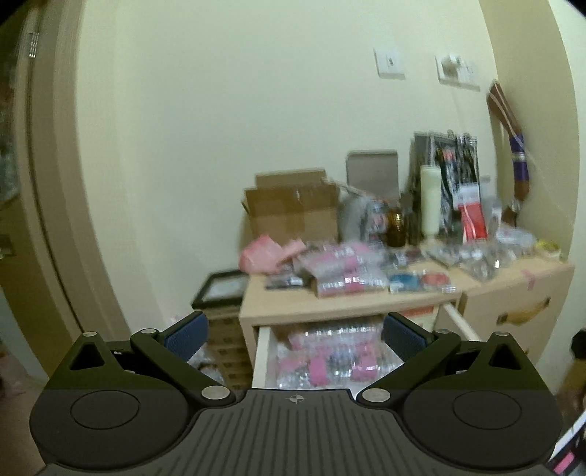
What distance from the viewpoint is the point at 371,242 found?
0.626m

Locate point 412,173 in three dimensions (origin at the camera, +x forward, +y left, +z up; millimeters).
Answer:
(703, -333, 221)

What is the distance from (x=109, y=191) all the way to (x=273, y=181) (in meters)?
0.476

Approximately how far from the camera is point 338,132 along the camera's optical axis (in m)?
0.681

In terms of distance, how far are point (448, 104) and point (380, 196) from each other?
1.227 feet

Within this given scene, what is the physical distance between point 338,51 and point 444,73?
13.12 inches

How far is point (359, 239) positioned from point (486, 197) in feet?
1.509

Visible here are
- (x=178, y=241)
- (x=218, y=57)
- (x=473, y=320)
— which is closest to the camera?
(x=473, y=320)

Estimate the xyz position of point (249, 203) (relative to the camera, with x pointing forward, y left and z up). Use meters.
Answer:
(0.591, 0.100, 0.104)

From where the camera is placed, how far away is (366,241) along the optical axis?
1.896ft

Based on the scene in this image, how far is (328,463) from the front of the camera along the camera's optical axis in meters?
0.039

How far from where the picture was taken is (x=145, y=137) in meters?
0.671

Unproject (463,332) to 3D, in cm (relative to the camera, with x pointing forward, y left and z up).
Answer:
(36.0, -26.8, -13.0)

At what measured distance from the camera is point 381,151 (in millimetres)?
696

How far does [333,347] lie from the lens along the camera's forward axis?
1.475ft

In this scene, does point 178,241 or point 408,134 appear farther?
point 178,241

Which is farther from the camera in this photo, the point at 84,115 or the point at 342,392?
the point at 84,115

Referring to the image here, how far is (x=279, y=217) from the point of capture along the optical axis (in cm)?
61.0

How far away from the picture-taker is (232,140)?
2.255 feet

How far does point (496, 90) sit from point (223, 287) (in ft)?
3.451

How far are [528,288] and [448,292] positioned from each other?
215 millimetres

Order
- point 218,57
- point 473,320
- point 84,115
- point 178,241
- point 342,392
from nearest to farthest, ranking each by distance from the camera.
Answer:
point 342,392 < point 473,320 < point 84,115 < point 218,57 < point 178,241

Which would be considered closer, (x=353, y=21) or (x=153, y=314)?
(x=353, y=21)
